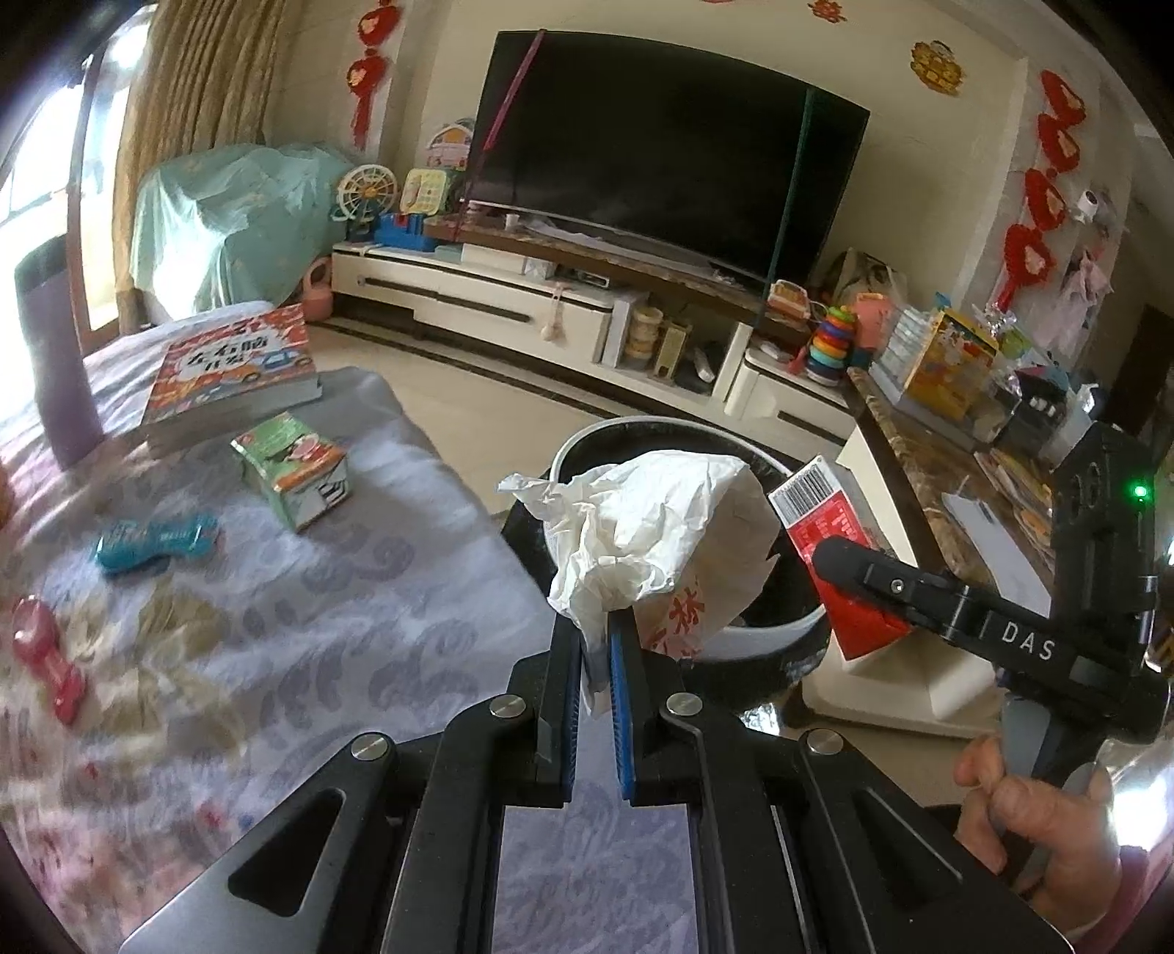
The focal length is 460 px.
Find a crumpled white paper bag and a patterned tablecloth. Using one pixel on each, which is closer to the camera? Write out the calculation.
Crumpled white paper bag: at (654, 529), depth: about 11.6 cm
Patterned tablecloth: at (294, 624), depth: about 16.8 cm
Depths: 11.6 < 16.8
Answer: crumpled white paper bag
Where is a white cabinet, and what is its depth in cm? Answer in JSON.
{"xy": [874, 698], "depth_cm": 62.0}
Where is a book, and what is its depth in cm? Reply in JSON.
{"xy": [228, 368], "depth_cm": 25.7}
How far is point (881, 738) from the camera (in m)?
0.62
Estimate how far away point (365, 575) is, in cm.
19.7
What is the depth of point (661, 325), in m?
1.17
